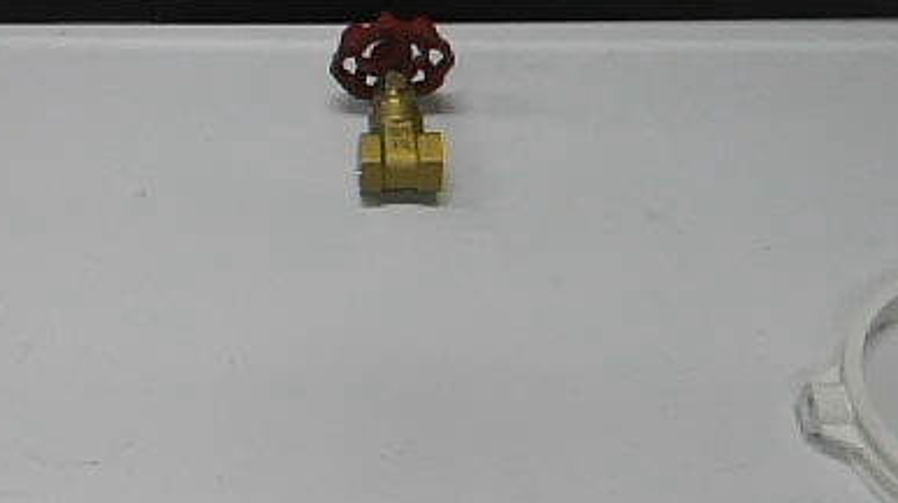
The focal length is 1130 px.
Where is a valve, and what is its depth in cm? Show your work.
Position in the image: (388, 61)
Endpoints: (380, 192), (396, 17)
Span in the image = sqrt((396 - 380)^2 + (192 - 17)^2) = 176 px
Physical span ≈ 7.4 cm
Distance = focal length * physical span / span in the image = 1130 * 7.4 / 176 = 47.5 cm
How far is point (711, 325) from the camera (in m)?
0.431
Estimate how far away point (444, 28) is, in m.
0.549
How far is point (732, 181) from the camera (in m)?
0.481
